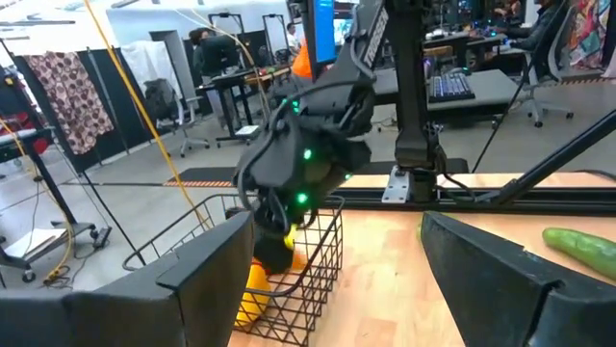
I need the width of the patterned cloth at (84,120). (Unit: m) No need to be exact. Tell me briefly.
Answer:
Something like 0.6 m.
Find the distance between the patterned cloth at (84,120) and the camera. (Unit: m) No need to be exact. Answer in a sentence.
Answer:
Its depth is about 4.8 m.
